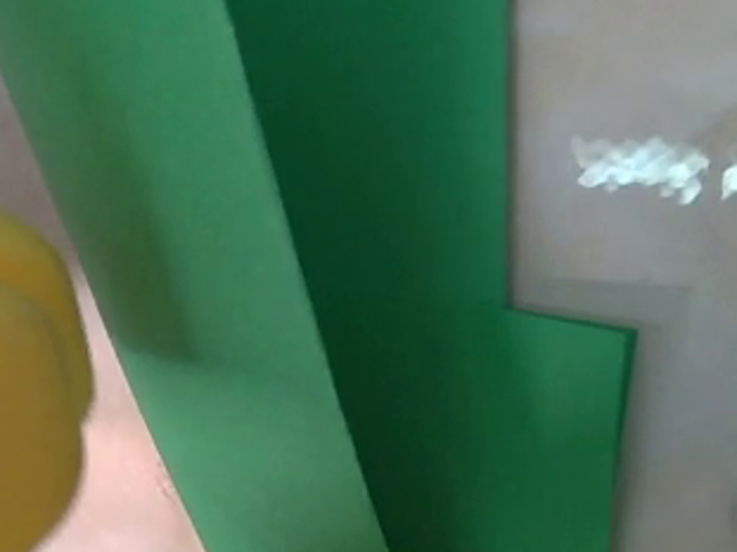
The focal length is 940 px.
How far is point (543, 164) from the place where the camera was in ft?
0.237

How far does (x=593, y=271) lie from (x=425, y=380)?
0.64 inches

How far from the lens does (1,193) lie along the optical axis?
108 mm

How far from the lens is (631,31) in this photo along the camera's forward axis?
6.8 centimetres

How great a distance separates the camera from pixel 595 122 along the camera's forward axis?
7.0 centimetres

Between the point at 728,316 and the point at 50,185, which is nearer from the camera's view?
the point at 728,316

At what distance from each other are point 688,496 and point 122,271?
0.180 ft

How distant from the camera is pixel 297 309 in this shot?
0.259 ft

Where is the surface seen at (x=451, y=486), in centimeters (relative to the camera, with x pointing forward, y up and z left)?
(7.8, -1.8, -0.7)

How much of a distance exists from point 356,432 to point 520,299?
0.062 feet

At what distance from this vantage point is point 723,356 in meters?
0.066

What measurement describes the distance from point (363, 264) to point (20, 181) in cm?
4.9

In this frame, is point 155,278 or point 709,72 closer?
point 709,72

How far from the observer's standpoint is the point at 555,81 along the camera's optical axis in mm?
71

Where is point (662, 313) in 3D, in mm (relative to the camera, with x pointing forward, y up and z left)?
(68, -3, -21)

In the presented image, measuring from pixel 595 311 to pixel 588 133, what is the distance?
1.3cm

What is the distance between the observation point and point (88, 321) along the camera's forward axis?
0.102 meters

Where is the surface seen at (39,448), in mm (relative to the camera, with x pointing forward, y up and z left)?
(58, -11, 21)

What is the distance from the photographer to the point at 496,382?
2.93 inches

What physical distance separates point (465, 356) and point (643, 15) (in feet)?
0.090
